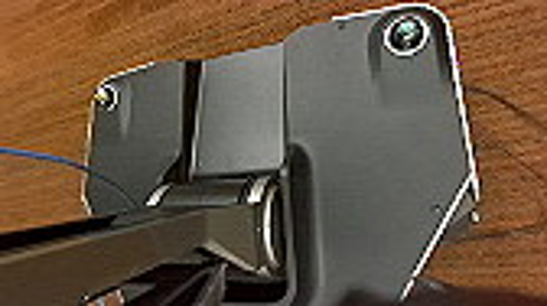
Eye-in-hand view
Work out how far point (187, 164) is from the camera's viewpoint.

Approx. 501 mm

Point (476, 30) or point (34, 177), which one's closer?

Point (476, 30)

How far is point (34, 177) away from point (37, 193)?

Approx. 61 mm

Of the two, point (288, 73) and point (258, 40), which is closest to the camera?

Point (288, 73)

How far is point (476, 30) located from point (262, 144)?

Approx. 467 mm

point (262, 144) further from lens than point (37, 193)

Nope

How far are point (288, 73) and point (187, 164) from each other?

Approx. 226 mm

